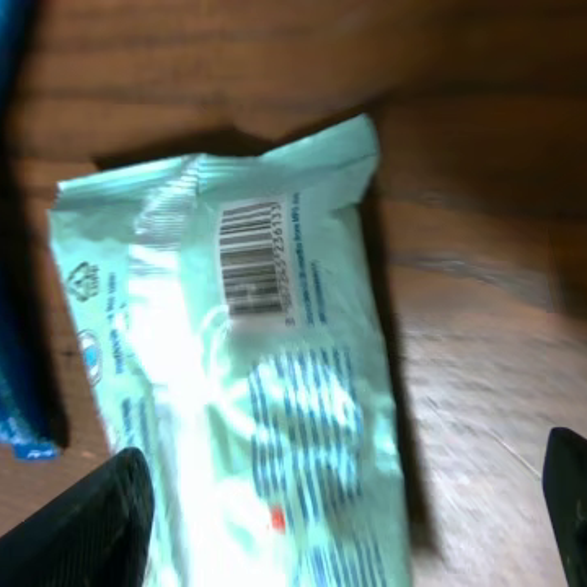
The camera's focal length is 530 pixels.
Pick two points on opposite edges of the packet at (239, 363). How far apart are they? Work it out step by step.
True span ≈ 6.9 cm
Endpoints: (89, 376), (385, 351)
Span in pixels = √((385 − 89)² + (376 − 351)²) = 297 px
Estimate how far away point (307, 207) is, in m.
0.11
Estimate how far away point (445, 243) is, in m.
0.12
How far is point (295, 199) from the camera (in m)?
0.11
